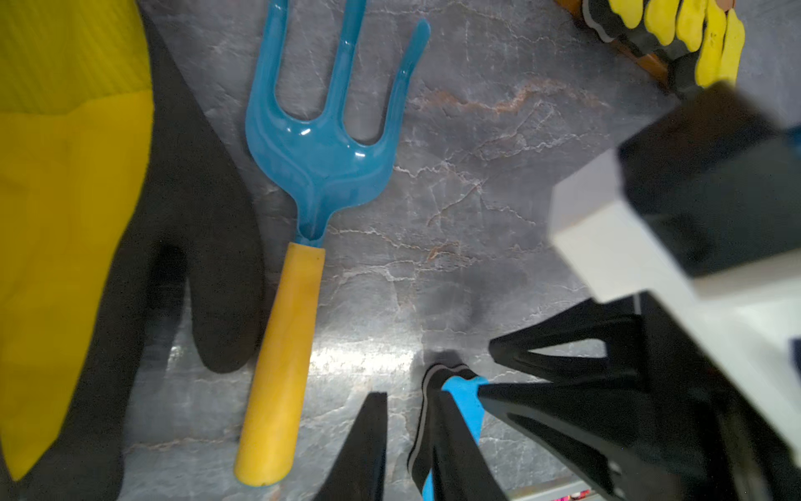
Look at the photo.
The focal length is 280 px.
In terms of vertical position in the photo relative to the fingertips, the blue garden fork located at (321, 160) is further up.
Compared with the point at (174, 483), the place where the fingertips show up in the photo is higher.
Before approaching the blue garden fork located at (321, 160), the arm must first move 3.9 cm left and 6.2 cm up.
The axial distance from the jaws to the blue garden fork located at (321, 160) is 7.5 cm.
